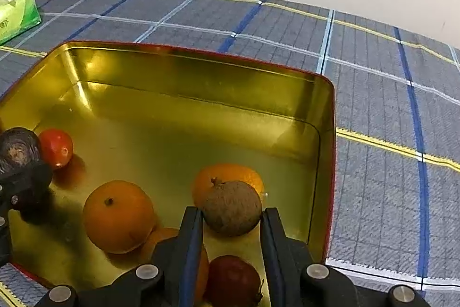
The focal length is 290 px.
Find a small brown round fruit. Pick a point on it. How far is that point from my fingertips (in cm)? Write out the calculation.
Where the fingertips would meet: pixel (233, 221), depth ≈ 12.9 cm
Small brown round fruit: pixel (230, 208), depth ≈ 11.0 cm
Ahead = object depth − fingertip depth = 11.0 − 12.9 = -1.9 cm
Right of the fingertips ≈ -0.1 cm
Down from the fingertips ≈ -1.1 cm
Straight-line distance = √(ahead² + right² + down²) = √((-1.9)² + (-0.1)² + (-1.1)²) = 2.2 cm
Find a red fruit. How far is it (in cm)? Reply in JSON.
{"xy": [57, 148], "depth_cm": 17.7}
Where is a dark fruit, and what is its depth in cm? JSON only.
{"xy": [15, 148], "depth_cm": 13.8}
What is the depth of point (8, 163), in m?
0.13
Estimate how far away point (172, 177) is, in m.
0.19
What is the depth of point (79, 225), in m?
0.16
